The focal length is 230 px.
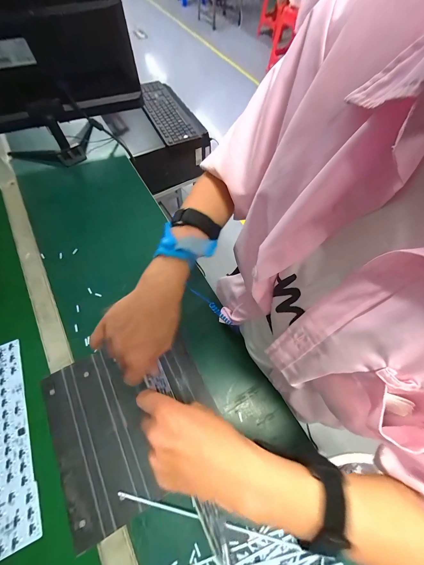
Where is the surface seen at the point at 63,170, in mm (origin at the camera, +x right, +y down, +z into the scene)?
(-431, -327, 670)

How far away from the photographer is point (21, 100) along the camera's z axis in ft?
1.93

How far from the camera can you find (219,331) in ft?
1.47

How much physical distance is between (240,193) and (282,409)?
0.36 metres

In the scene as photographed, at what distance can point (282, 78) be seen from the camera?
0.20 meters

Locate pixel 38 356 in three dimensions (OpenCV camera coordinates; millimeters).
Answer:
(-627, 268, 834)

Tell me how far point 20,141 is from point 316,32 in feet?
2.72

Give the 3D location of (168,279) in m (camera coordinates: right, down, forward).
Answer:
(-0.045, -0.003, 0.240)

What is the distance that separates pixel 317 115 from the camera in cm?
17.7

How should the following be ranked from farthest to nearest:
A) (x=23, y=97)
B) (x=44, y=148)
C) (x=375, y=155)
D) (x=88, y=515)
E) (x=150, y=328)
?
(x=44, y=148) → (x=23, y=97) → (x=88, y=515) → (x=150, y=328) → (x=375, y=155)

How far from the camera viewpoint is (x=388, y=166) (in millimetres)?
156

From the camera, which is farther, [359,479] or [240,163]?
[240,163]

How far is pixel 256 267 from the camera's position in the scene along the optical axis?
0.728 feet

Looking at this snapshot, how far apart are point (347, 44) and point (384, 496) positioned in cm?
32.7

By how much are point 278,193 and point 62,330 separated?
1.516ft

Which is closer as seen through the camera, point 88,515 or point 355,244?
point 355,244

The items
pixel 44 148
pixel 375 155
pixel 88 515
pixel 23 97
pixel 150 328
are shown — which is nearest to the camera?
pixel 375 155

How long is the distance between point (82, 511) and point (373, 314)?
454 mm

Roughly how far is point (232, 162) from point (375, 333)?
22.3 centimetres

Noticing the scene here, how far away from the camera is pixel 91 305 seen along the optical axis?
1.589 feet

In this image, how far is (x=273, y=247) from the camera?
0.667ft

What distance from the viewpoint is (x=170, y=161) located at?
90.8 cm

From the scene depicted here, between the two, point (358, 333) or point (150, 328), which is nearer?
point (358, 333)
